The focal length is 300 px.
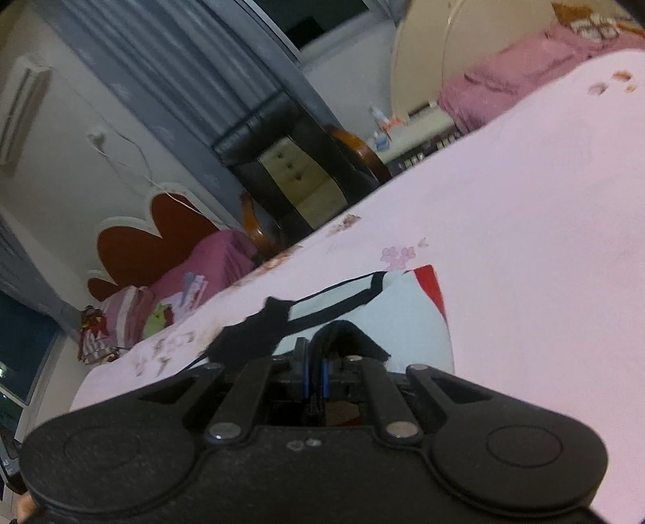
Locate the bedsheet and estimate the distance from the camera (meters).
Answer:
[544,242], 0.203 meters

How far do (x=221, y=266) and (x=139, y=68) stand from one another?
1128mm

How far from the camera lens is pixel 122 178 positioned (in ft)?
4.920

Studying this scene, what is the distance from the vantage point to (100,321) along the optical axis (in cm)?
149.5

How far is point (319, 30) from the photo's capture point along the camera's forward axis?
1.140 meters

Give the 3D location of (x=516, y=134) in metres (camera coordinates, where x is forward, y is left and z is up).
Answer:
(0.292, -0.256, 0.179)

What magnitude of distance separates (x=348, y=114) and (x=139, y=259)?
5.257 ft

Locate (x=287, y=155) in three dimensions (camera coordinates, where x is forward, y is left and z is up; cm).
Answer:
(124.5, 12.9, 52.0)

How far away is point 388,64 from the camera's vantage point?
1.222 m

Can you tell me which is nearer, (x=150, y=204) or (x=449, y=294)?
(x=449, y=294)

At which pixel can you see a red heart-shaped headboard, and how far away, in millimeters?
(165, 239), 1725 millimeters

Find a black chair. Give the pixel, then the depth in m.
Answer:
[290, 161], 1.256 m

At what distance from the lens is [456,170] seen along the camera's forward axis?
1.078ft

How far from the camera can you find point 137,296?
1648mm

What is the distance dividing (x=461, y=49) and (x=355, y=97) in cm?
63.6

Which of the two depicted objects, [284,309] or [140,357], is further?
[140,357]

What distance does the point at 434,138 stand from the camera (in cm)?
115.7

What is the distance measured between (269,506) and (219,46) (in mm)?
1523

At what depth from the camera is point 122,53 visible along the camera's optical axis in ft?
3.079

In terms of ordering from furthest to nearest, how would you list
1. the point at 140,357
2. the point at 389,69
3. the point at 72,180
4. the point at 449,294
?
the point at 72,180 → the point at 389,69 → the point at 140,357 → the point at 449,294
